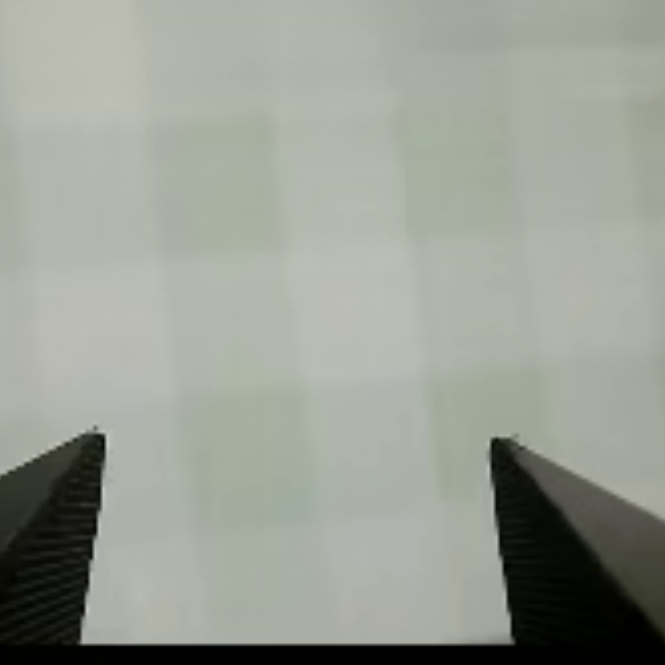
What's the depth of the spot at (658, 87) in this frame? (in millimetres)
It's 316 mm away.
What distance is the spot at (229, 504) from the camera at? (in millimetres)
Estimated at 291 mm.
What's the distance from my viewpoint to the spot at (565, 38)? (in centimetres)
31.1 cm, roughly.
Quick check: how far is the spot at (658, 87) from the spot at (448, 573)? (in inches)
It comes to 6.7 in.
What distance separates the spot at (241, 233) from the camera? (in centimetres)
Roughly 29.4 cm.
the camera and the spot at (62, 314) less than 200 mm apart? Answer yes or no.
no
